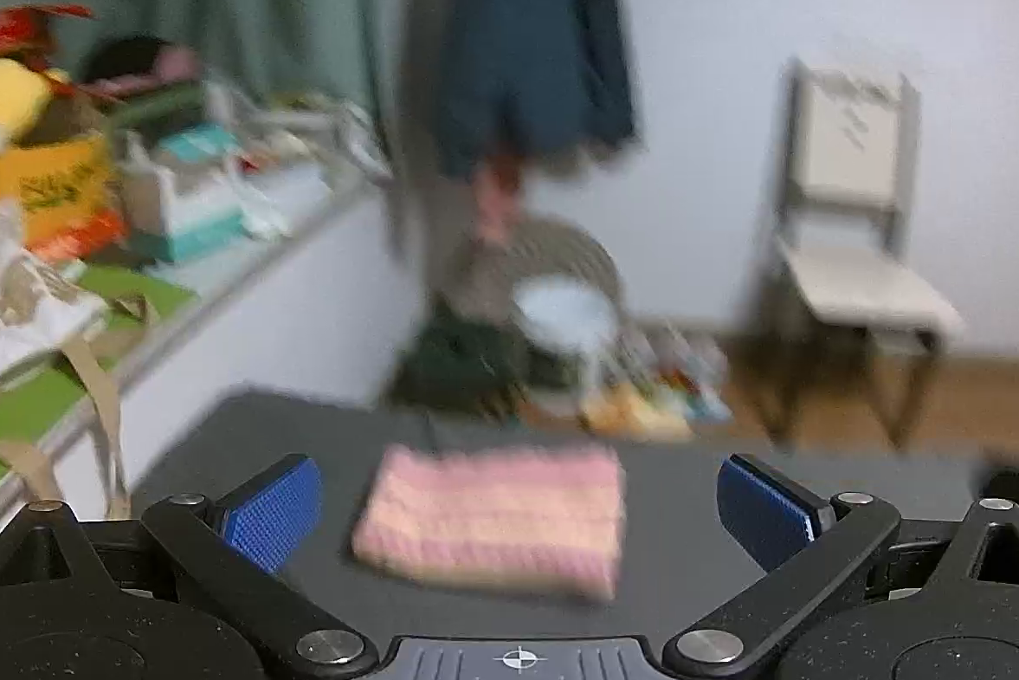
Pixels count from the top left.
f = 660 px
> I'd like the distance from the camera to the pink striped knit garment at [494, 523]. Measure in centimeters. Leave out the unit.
64.7
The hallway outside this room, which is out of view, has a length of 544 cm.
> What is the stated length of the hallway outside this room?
The stated length of the hallway is 544 cm.
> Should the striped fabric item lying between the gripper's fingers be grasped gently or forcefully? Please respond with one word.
Gently
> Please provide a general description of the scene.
A two-fingered gripper with blue pads faces a dark grey surface on which a pink and cream striped fabric item lies. Behind it, assorted bags and other belongings crowd a ledge on the left, dark clothing hangs near the corner, and various items are piled on the floor. A pale chair with dark legs stands against the wall on the right, and the image is noticeably blurred.
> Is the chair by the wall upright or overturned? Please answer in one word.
Upright
